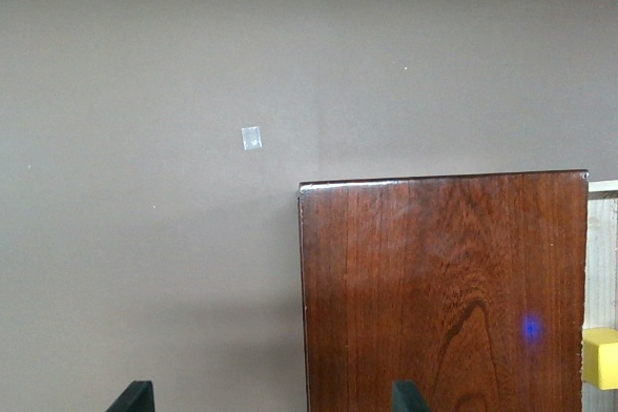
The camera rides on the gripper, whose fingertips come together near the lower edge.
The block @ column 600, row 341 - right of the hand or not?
Yes

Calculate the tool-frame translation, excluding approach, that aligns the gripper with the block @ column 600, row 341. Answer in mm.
341 millimeters right; 55 millimeters down

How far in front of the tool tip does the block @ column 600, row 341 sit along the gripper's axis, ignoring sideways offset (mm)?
255 millimeters

